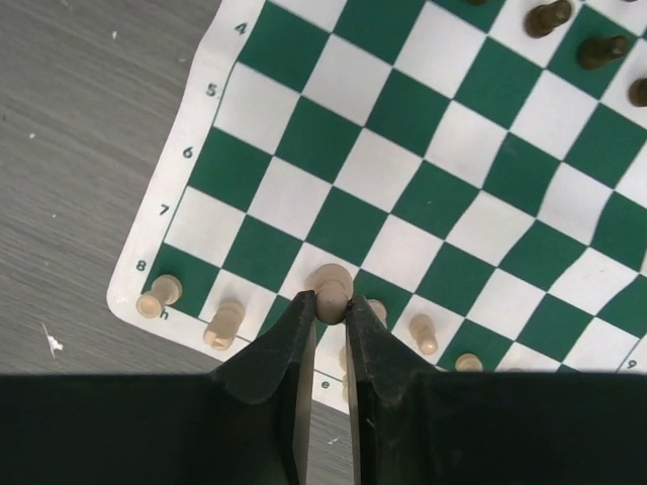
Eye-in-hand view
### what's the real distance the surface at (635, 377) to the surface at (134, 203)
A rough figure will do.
~10 inches

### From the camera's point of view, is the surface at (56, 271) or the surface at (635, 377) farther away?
The surface at (56, 271)

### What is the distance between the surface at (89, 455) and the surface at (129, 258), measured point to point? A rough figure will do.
~10 inches

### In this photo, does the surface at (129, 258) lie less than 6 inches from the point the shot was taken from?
No

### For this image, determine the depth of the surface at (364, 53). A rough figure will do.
~9 inches

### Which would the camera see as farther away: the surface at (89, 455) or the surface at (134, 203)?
The surface at (134, 203)

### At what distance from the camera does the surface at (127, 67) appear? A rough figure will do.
~9 inches

